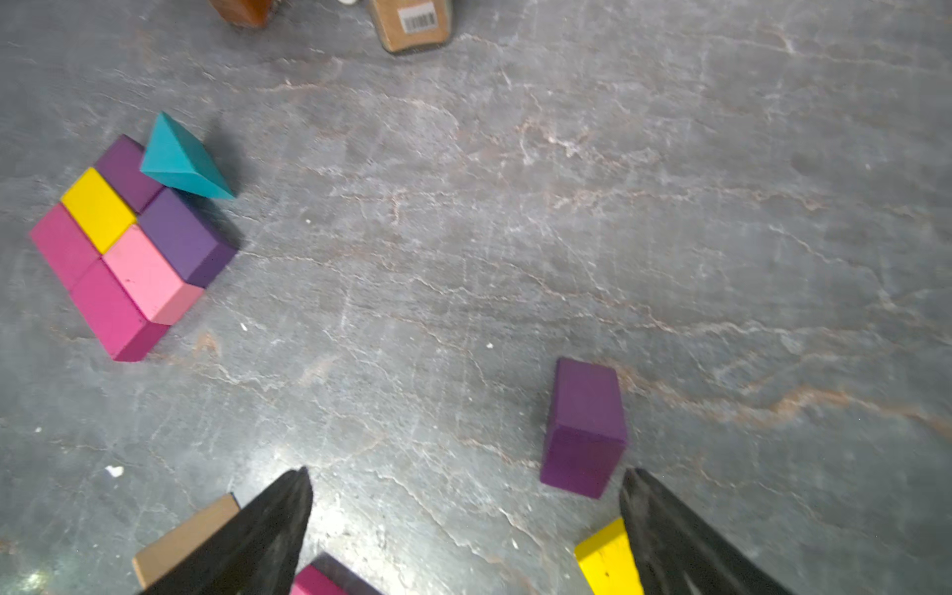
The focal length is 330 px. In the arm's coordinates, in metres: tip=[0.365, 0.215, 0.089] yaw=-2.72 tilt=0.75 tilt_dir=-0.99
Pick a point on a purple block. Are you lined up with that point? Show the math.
Purple block: at (586, 437)
Spot straight below the gripper: (489, 447)
Gap right in the picture ≈ 0.043 m
Gap up in the picture ≈ 0.008 m
Picture right, in the arm's axes = (cos(yaw), sin(yaw)) = (cos(-2.72), sin(-2.72)) = (-0.912, -0.409)
Picture up, in the arm's axes = (-sin(yaw), cos(yaw)) = (0.409, -0.912)
Move = gap right · picture right + gap up · picture up = 0.043 · (-0.912, -0.409) + 0.008 · (0.409, -0.912) = (-0.036, -0.025) m
Target = tip + move = (0.365, 0.215) + (-0.036, -0.025) = (0.329, 0.190) m
Length of the move = √((-0.036)² + (-0.025)²) = 0.044 m
Lined up (within 0.02 m)? 0.044 ≥ 0.02, so no
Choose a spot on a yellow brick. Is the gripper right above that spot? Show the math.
Yellow brick: at (94, 203)
Spot straight below the gripper: (489, 447)
Gap right in the picture ≈ -0.263 m
Gap up in the picture ≈ 0.137 m
Picture right, in the arm's axes = (cos(yaw), sin(yaw)) = (cos(-2.72), sin(-2.72)) = (-0.912, -0.409)
Picture up, in the arm's axes = (-sin(yaw), cos(yaw)) = (0.409, -0.912)
Move = gap right · picture right + gap up · picture up = -0.263 · (-0.912, -0.409) + 0.137 · (0.409, -0.912) = (0.296, -0.017) m
Target = tip + move = (0.365, 0.215) + (0.296, -0.017) = (0.661, 0.198) m
Length of the move = √(0.296² + (-0.017)²) = 0.296 m
Lined up (within 0.02 m)? 0.296 ≥ 0.02, so no
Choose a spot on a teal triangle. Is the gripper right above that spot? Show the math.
Teal triangle: at (176, 159)
Spot straight below the gripper: (489, 447)
Gap right in the picture ≈ -0.185 m
Gap up in the picture ≈ 0.149 m
Picture right, in the arm's axes = (cos(yaw), sin(yaw)) = (cos(-2.72), sin(-2.72)) = (-0.912, -0.409)
Picture up, in the arm's axes = (-sin(yaw), cos(yaw)) = (0.409, -0.912)
Move = gap right · picture right + gap up · picture up = -0.185 · (-0.912, -0.409) + 0.149 · (0.409, -0.912) = (0.230, -0.060) m
Target = tip + move = (0.365, 0.215) + (0.230, -0.060) = (0.595, 0.155) m
Length of the move = √(0.230² + (-0.060)²) = 0.238 m
Lined up (within 0.02 m)? 0.238 ≥ 0.02, so no
